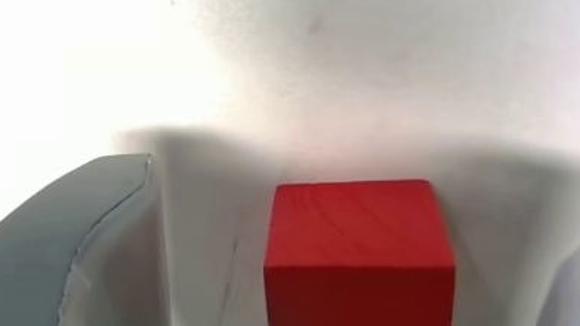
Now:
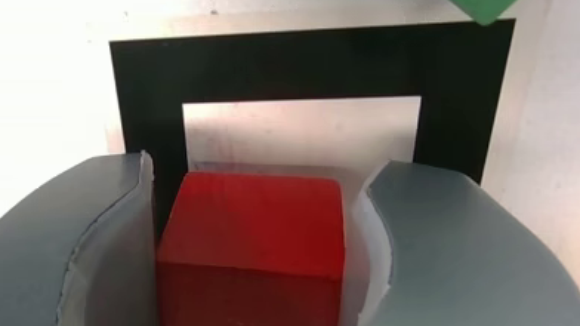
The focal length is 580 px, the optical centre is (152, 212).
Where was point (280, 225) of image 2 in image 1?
moved
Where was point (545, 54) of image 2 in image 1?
out of view
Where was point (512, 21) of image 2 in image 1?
out of view
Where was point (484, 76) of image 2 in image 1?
out of view
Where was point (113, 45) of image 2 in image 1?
out of view
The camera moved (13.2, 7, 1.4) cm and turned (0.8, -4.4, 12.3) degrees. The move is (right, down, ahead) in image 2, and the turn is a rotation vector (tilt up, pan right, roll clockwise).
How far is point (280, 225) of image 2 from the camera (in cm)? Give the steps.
Match in image 1: it moved, so can't triangulate
Estimated depth: about 13.0 cm
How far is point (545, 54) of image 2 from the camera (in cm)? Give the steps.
Match in image 1: out of view, so can't triangulate
Estimated depth: about 13.5 cm
